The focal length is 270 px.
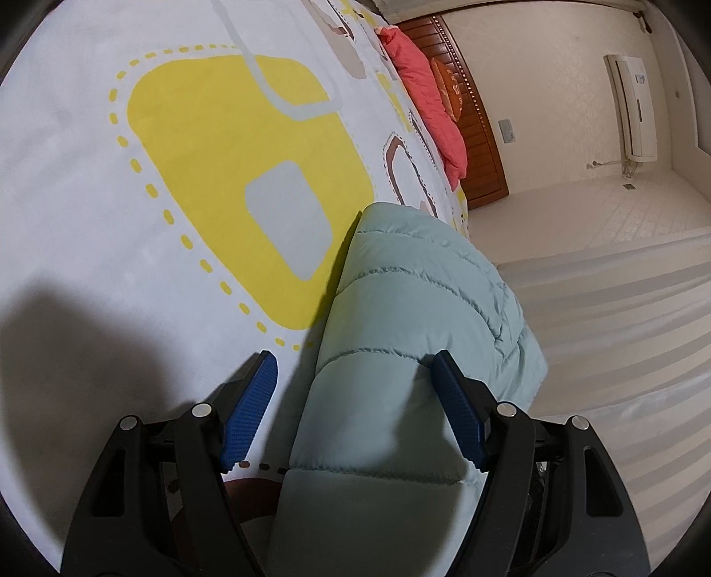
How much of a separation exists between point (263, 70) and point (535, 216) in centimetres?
177.1

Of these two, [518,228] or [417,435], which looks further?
[518,228]

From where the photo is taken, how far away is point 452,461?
9.0 cm

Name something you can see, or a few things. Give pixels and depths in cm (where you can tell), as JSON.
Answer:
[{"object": "air conditioner", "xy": [631, 107]}, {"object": "jacket", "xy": [413, 311], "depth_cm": 13.3}, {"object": "wooden headboard", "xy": [476, 111], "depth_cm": 136.3}, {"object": "red pillow", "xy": [427, 89], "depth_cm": 99.7}]

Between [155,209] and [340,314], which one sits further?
[340,314]

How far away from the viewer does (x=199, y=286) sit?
0.316 feet

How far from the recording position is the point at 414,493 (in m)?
0.08

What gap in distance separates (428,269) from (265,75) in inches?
6.91

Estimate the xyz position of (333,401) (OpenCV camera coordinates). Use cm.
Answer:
(-0.9, 4.8, 10.9)

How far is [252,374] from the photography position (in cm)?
9.3

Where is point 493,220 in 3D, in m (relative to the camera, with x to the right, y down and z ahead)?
(0.901, -0.440, 1.611)

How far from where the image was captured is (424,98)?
3.308 feet

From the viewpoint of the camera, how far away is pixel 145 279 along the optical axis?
0.07m

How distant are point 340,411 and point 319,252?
104 mm

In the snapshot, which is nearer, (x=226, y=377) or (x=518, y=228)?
(x=226, y=377)

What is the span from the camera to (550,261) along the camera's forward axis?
3.403 ft

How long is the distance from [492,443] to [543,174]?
7.122 ft

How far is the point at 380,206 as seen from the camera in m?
0.20
